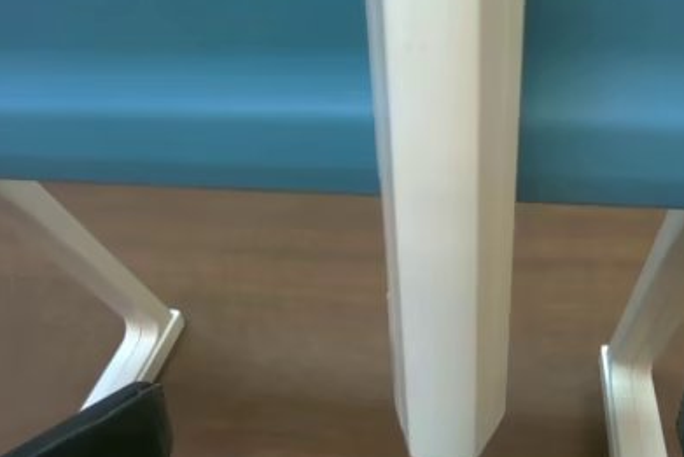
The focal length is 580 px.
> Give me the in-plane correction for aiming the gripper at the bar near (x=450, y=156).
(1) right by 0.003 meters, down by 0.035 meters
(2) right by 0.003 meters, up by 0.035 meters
2
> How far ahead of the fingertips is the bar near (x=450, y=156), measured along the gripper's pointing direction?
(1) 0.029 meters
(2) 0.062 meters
1
